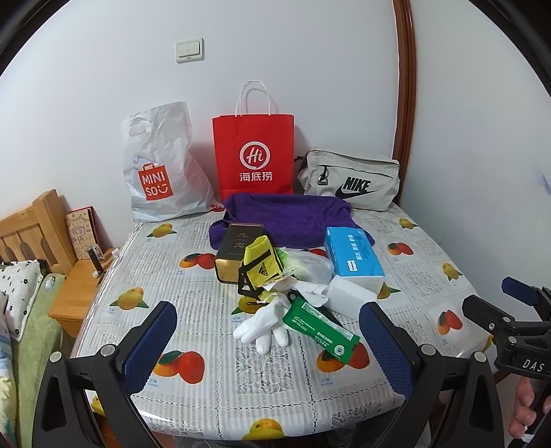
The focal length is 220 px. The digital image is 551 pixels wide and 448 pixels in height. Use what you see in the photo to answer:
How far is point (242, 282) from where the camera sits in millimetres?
351

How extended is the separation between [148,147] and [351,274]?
529 millimetres

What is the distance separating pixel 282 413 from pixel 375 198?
2.114 ft

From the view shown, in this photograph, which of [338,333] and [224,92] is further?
[224,92]

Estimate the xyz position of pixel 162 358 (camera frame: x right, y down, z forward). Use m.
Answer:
(-0.170, 0.199, 0.249)

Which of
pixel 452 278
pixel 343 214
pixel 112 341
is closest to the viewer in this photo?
pixel 112 341

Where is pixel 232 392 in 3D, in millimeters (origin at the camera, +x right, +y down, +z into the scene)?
(-55, 220, 221)

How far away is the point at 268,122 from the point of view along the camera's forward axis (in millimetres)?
556

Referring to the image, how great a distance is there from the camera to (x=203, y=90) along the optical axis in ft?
1.89

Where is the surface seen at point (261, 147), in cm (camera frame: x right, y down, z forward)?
(-3.8, -21.7, 58.8)

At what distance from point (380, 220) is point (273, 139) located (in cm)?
40.0

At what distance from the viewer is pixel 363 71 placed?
24.43 inches

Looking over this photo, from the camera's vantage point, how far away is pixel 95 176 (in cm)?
60.5

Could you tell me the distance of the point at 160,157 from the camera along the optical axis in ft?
1.54

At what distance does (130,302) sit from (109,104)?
666mm

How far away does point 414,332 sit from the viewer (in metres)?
0.29

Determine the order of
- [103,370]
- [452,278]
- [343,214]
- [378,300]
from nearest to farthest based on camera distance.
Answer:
1. [103,370]
2. [378,300]
3. [452,278]
4. [343,214]

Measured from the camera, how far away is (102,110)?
1.647 feet

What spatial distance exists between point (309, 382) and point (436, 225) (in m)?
0.73

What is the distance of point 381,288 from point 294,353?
22.5 cm

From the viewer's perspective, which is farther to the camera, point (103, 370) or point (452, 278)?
point (452, 278)

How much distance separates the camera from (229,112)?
24.86 inches
